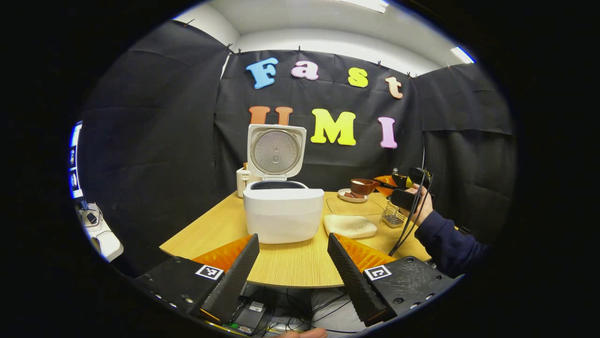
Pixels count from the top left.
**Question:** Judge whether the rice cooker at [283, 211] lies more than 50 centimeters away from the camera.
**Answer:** No

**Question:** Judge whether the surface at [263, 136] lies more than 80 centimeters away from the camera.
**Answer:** No

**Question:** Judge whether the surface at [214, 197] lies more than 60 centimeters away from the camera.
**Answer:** Yes

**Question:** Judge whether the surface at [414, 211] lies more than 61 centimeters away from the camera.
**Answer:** No

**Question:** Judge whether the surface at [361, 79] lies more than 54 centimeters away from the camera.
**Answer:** Yes

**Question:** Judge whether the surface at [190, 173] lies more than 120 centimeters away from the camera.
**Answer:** No

